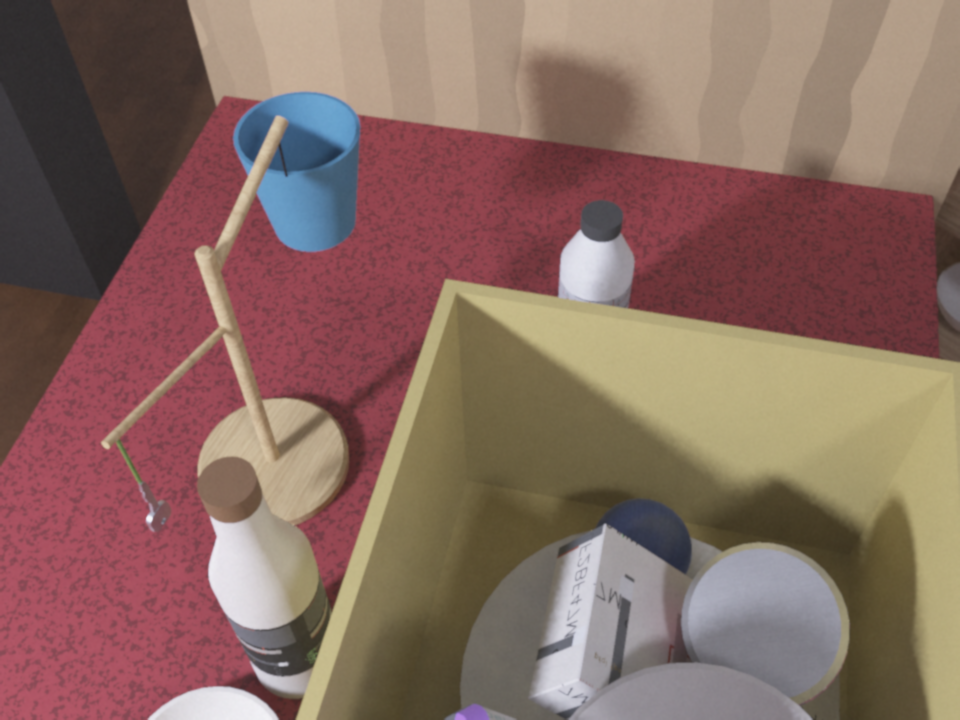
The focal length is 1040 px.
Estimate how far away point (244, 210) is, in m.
0.634
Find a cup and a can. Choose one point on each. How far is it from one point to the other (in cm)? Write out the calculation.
Cup: at (306, 144), depth ≈ 75.1 cm
Can: at (768, 619), depth ≈ 54.1 cm
Difference across the image ≈ 40.0 cm
Depth difference = 75.1 − 54.1 = 21.0 cm
Total distance = √(difference across the image² + depth difference²) = √(40.0² + 21.0²) = 45.2 cm
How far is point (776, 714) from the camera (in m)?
0.495
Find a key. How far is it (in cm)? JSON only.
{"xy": [156, 508], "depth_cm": 65.6}
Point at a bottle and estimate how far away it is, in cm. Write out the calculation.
Location: (264, 578)
Opposite edges: (218, 599), (312, 552)
Apparent span = √((312 − 218)² + (599 − 552)²) = 105 px
Real span ≈ 5.8 cm
Distance from the camera = focal length × real span / apparent span = 1040 × 5.8 / 105 = 57.4 cm
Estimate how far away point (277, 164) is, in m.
0.750
